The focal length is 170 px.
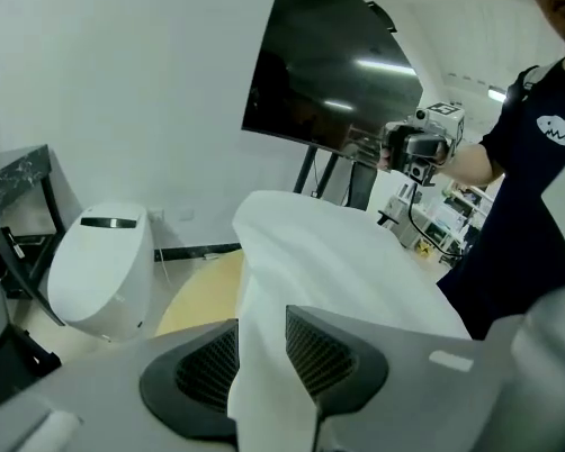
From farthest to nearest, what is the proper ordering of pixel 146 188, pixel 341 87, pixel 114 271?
pixel 146 188 > pixel 341 87 > pixel 114 271

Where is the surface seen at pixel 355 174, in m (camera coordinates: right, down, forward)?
(0.606, -0.421, 1.349)

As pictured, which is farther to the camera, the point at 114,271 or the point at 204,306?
the point at 114,271

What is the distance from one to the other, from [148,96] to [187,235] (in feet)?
2.851

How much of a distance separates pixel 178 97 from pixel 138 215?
608 millimetres

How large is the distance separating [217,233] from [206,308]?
0.995 m

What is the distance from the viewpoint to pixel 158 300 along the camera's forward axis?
80.1 cm

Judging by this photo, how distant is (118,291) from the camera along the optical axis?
40.8 centimetres

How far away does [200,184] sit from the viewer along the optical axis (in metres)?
0.920

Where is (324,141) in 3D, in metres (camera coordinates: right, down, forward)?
(0.181, -0.352, 0.665)

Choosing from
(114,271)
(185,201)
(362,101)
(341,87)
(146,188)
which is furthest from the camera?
(185,201)

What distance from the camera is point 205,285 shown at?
0.304 m

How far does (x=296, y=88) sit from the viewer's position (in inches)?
18.67

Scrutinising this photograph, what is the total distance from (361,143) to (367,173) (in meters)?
0.797

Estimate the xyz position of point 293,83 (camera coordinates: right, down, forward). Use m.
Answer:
(0.047, -0.459, 0.459)

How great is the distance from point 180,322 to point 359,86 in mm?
971

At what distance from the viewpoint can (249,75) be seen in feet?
2.315

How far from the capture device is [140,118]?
1.808 feet

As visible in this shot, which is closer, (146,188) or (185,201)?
(146,188)

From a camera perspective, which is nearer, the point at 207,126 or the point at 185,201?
the point at 207,126

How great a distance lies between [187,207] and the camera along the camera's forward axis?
95.3cm

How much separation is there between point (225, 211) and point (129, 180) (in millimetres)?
625

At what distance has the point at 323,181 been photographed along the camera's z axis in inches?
42.54
